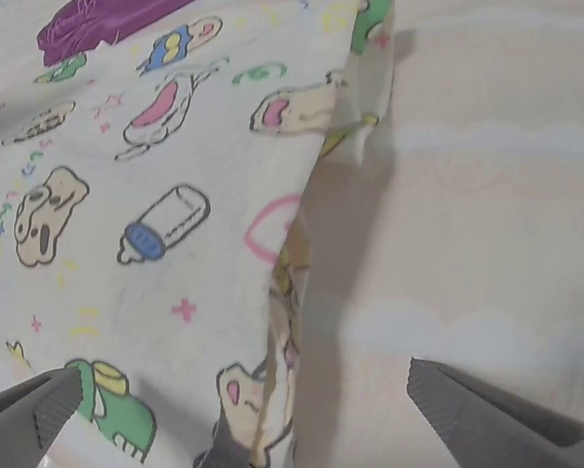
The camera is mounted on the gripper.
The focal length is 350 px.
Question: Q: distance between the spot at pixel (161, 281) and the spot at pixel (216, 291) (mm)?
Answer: It's about 22 mm.

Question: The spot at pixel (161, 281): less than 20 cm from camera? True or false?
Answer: True.

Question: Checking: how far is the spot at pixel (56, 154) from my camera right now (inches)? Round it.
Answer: Maybe 6 in.

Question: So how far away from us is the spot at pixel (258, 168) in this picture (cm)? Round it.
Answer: Its depth is about 11 cm.

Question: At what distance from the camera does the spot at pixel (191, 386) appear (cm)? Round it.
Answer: It's 10 cm away.

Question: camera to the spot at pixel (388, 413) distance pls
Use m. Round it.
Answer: Roughly 0.10 m from the viewpoint.

